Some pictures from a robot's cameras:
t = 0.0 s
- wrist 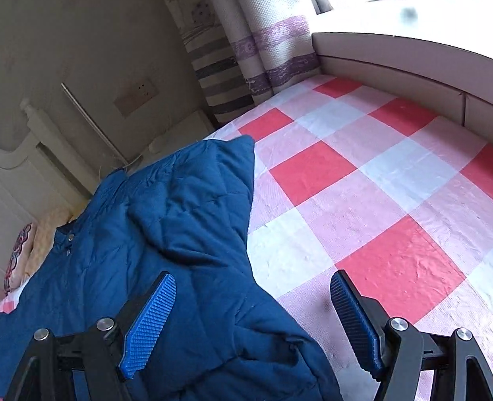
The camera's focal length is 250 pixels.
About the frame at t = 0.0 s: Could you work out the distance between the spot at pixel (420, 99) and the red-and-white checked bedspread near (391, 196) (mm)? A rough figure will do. 122 mm.
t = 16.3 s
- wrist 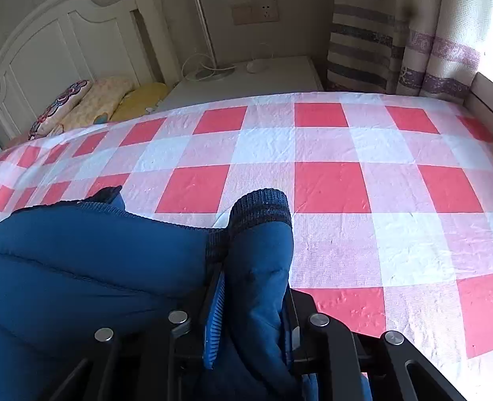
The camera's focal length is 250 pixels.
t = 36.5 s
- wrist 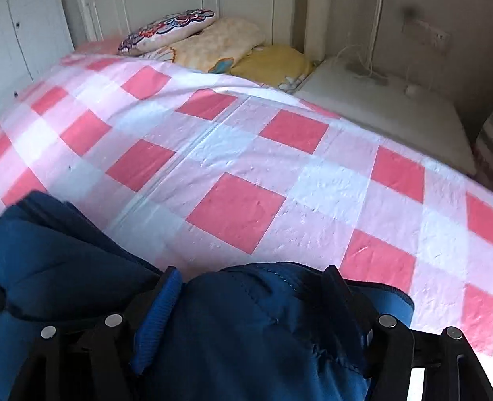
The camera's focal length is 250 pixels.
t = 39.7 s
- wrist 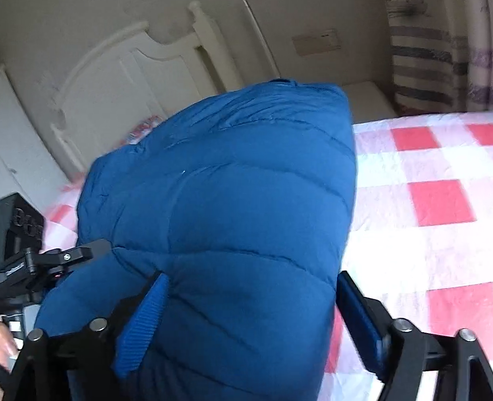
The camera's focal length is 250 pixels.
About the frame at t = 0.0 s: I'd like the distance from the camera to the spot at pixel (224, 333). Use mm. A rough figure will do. 92 mm.
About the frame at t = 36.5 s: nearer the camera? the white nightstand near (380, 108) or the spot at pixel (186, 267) The spot at pixel (186, 267).
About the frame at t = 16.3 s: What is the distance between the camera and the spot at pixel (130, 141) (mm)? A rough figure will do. 297 mm.
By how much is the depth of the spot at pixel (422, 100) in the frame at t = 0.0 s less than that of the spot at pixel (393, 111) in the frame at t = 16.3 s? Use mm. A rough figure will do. 67 mm.
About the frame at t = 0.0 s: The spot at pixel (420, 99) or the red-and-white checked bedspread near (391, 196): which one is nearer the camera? The red-and-white checked bedspread near (391, 196).
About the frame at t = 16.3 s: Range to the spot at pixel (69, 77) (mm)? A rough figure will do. 882 mm.
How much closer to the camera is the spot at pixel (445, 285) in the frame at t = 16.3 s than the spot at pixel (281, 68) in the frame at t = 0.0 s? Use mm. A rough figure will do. 193 mm.
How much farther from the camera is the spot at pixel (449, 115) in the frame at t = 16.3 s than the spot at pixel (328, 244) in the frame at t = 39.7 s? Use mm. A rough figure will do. 112 mm.
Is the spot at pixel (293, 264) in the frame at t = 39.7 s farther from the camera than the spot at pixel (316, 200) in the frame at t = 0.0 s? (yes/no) No.
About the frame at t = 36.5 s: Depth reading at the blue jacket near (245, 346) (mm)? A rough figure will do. 80 mm.
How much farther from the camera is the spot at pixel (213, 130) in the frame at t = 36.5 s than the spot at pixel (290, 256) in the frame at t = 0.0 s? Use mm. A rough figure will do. 92 mm.
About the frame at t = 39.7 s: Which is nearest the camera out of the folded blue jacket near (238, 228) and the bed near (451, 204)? The folded blue jacket.
